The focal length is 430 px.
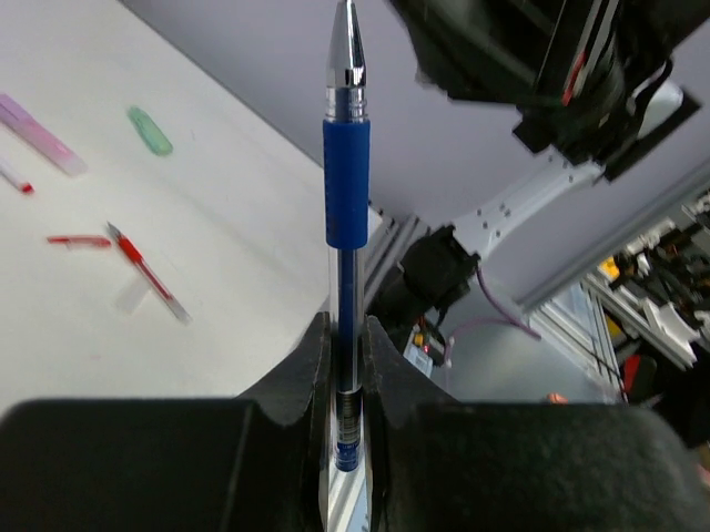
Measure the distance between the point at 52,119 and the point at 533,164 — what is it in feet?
2.32

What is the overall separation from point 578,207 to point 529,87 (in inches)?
26.52

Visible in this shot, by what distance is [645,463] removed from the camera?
3.2cm

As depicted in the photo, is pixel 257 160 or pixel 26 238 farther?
pixel 257 160

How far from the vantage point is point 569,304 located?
3.435ft

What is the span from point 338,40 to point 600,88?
20.8cm

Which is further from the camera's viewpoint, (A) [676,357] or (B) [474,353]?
(A) [676,357]

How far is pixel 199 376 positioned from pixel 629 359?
0.86m

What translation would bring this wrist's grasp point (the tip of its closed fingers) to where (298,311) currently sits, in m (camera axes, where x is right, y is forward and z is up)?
(-0.067, 0.369, -0.031)

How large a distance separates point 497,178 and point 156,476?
0.82 metres

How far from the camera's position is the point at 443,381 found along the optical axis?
1.921 ft

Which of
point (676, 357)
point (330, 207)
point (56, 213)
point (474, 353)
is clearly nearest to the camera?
point (330, 207)

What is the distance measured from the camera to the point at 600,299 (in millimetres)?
1218

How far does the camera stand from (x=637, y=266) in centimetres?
130.5

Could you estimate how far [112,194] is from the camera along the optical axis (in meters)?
0.47

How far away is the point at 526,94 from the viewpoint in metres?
0.17

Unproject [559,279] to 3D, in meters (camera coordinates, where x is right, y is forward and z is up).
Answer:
(0.386, 0.818, -0.019)

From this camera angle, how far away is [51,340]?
341 millimetres

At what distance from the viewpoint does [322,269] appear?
595 millimetres

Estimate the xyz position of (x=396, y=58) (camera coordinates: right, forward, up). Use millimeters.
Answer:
(68, 739, 364)

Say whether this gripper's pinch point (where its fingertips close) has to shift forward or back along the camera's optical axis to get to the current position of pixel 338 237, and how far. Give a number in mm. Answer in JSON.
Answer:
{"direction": "back", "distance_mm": 49}

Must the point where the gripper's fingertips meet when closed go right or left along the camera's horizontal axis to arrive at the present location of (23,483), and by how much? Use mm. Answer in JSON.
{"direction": "left", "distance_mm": 22}

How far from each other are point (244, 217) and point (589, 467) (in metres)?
0.57

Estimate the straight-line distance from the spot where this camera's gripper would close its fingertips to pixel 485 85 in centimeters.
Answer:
11.3

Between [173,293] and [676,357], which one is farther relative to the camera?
[676,357]

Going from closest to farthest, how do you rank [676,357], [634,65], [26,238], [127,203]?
[634,65]
[26,238]
[127,203]
[676,357]

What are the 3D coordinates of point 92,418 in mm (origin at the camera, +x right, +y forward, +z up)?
(-21, 33, -12)
